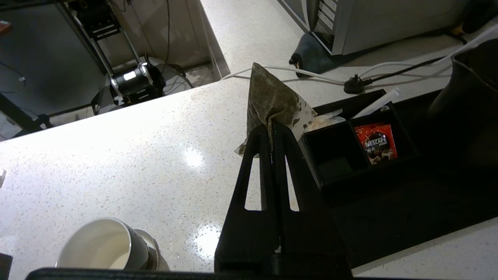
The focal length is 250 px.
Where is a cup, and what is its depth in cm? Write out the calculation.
Location: (103, 242)
Edges: (67, 242), (155, 245)
Span in pixels = sqrt((155 - 67)^2 + (245 - 242)^2) = 88 px
Physical span: about 11.4 cm
Distance = focal length * physical span / span in pixels = 250 * 11.4 / 88 = 32.4 cm
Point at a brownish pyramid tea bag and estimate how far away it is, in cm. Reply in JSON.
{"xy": [272, 99], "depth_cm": 12.5}
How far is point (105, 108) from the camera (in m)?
1.432
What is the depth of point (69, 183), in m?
0.466
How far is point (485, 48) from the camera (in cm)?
31.1
